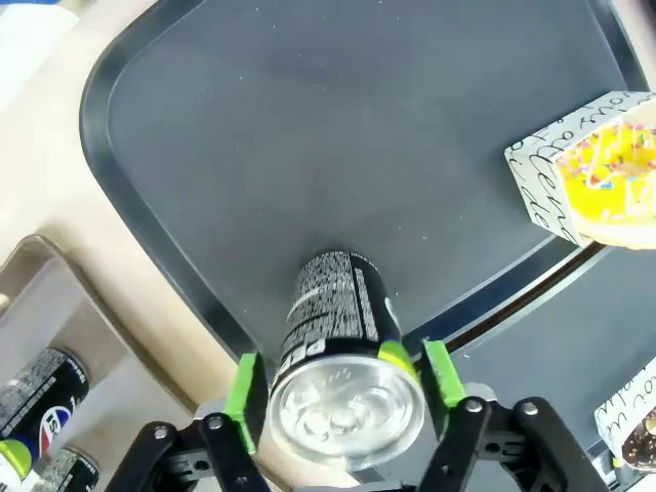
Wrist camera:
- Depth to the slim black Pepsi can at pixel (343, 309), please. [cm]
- 14.2 cm.
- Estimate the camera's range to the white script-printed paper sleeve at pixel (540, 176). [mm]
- 169 mm.
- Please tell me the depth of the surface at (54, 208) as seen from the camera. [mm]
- 205 mm.
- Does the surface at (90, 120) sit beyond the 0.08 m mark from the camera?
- Yes.
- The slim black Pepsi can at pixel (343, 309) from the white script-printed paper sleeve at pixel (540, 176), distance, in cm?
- 12.4 cm.
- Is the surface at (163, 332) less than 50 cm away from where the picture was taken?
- Yes.
